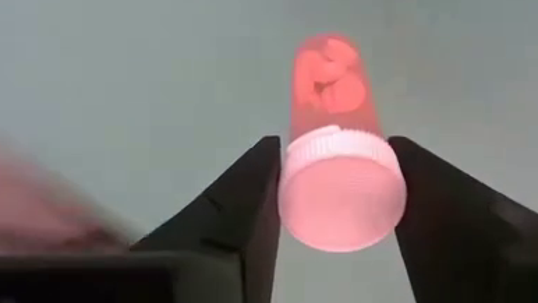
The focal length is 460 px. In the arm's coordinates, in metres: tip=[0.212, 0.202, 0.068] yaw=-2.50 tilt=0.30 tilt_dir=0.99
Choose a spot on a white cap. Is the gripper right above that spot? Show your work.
White cap: at (337, 164)
Going straight down, the gripper lands at: (346, 164)
Offset right in the picture ≈ 0.002 m
Offset up in the picture ≈ 0.016 m
Picture right, in the arm's axes = (cos(yaw), sin(yaw)) = (cos(-2.50), sin(-2.50)) = (-0.801, -0.598)
Picture up, in the arm's axes = (-sin(yaw), cos(yaw)) = (0.598, -0.801)
Move = offset right × picture right + offset up × picture up = 0.002 × (-0.801, -0.598) + 0.016 × (0.598, -0.801) = (0.008, -0.014) m
New position = tip + move = (0.212, 0.202) + (0.008, -0.014) = (0.220, 0.188) m
Distance to move = √(0.008² + (-0.014)²) = 0.016 m
Lined up (within 0.02 m)? 0.016 < 0.02, so yes
